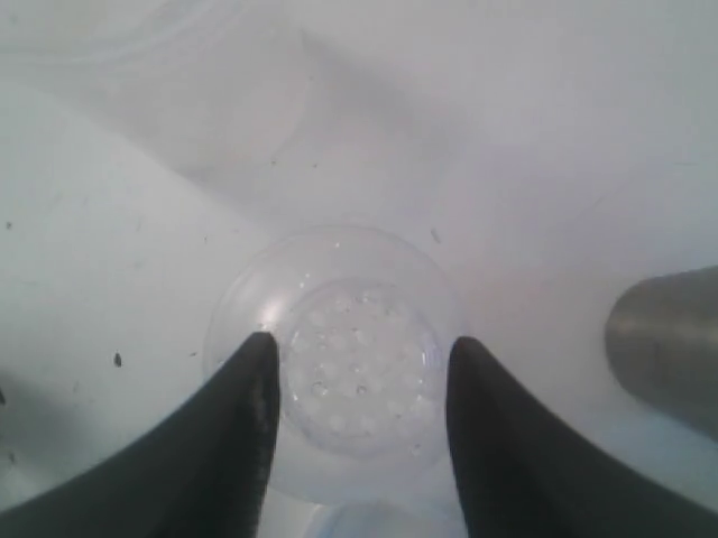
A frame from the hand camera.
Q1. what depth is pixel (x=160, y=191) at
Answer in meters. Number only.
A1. 0.249

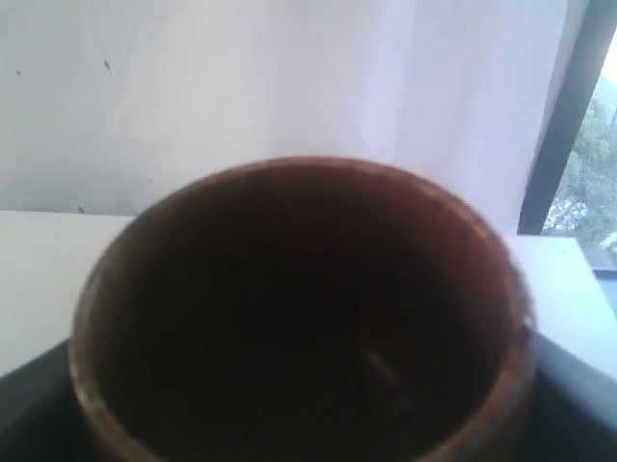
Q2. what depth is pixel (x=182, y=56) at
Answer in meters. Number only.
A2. 0.490

